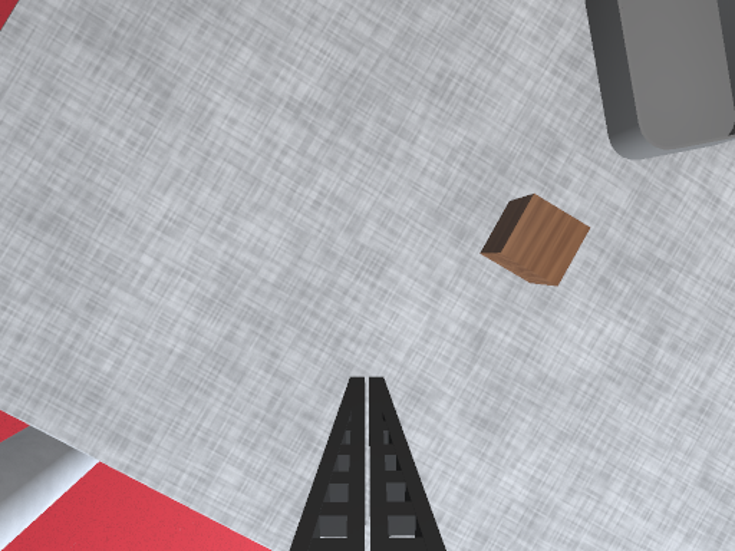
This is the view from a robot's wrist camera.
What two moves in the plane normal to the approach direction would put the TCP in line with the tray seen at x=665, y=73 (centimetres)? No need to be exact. right: 21 centimeters; up: 7 centimeters
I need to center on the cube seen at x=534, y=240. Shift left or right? right
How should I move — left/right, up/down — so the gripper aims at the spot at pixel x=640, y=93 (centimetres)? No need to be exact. right: 19 centimeters; up: 6 centimeters
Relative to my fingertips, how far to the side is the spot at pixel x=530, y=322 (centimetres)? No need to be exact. right: 12 centimeters
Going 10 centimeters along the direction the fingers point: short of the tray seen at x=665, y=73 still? yep
